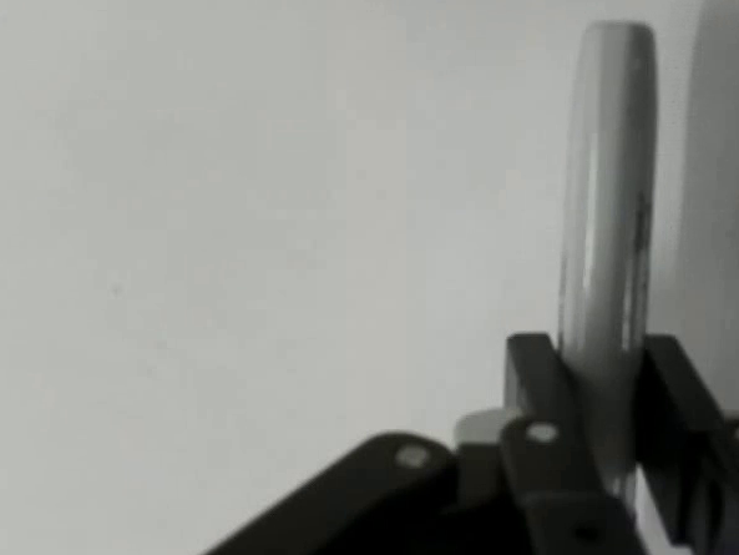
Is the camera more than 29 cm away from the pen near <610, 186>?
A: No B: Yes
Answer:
A
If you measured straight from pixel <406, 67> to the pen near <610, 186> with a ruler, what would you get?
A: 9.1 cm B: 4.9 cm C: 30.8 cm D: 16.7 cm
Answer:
B
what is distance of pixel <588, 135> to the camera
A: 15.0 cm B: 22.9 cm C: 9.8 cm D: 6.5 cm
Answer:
A
